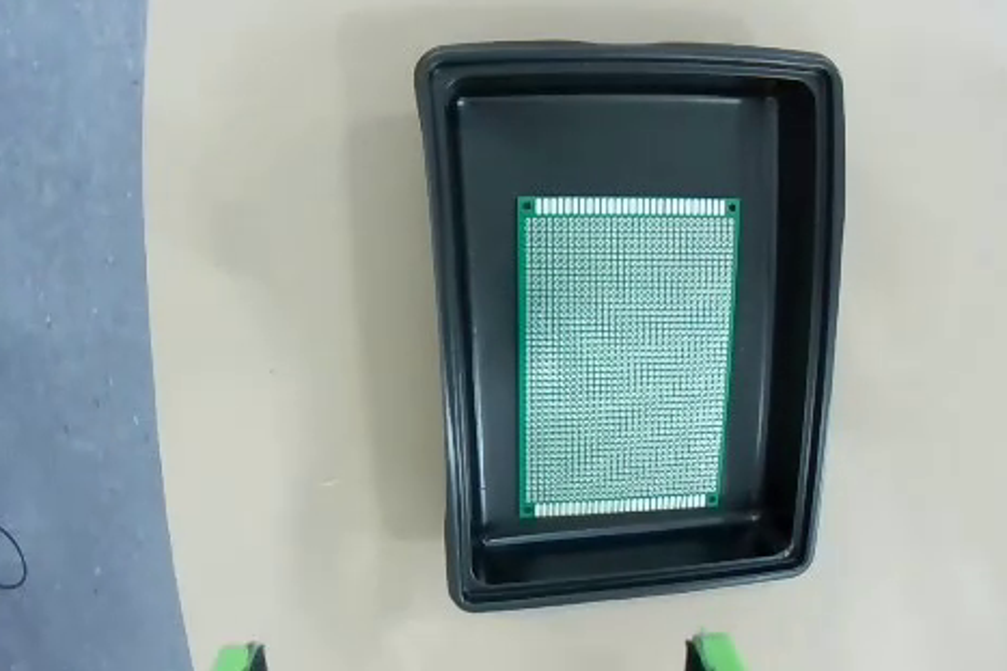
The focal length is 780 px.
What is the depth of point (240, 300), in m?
0.261
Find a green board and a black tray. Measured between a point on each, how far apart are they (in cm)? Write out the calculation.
Green board: pixel (628, 359), depth ~ 27.5 cm
Black tray: pixel (632, 87), depth ~ 23.5 cm
Difference across the image ~ 8.7 cm
Depth difference = 27.5 - 23.5 = 4.0 cm
Total distance = sqrt(difference across the image**2 + depth difference**2) = sqrt(8.7**2 + 4.0**2) = 9.6 cm
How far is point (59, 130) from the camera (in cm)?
100.9
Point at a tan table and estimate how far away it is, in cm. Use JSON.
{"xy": [995, 322], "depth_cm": 28.0}
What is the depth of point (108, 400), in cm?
116.4
